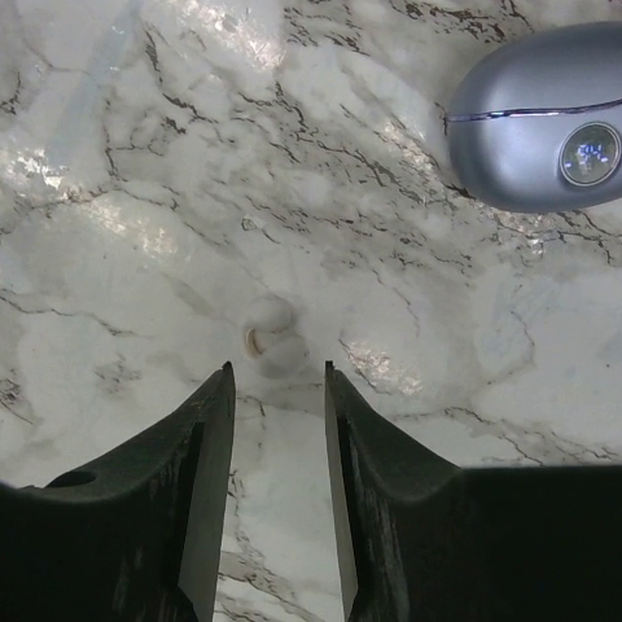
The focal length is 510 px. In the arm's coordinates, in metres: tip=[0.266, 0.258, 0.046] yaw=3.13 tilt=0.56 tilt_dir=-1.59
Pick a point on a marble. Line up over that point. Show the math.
Marble: pixel (112, 174)
Spot straight below the gripper: (280, 342)
Error right in the image ≈ -0.053 m
Error up in the image ≈ 0.058 m
Image right, in the arm's axes = (cos(yaw), sin(yaw)) = (cos(3.13), sin(3.13)) = (-1.000, 0.012)
Image up, in the arm's axes = (-sin(yaw), cos(yaw)) = (-0.012, -1.000)
Move = error right × image right + error up × image up = -0.053 × (-1.000, 0.012) + 0.058 × (-0.012, -1.000) = (0.052, -0.059) m
New position = tip + move = (0.266, 0.258) + (0.052, -0.059) = (0.318, 0.199) m
Distance to move = √(0.052² + (-0.059)²) = 0.079 m
Already lined up (within 0.02 m)? 0.079 ≥ 0.02, so no
